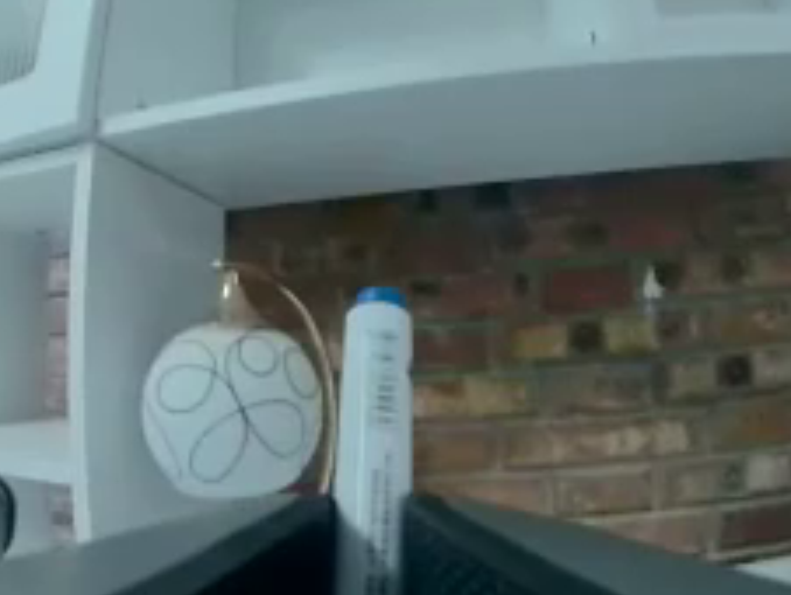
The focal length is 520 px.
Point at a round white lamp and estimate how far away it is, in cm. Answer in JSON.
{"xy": [239, 404], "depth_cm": 31.8}
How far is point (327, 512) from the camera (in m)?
0.106
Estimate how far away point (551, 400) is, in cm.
55.7
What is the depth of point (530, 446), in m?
0.553
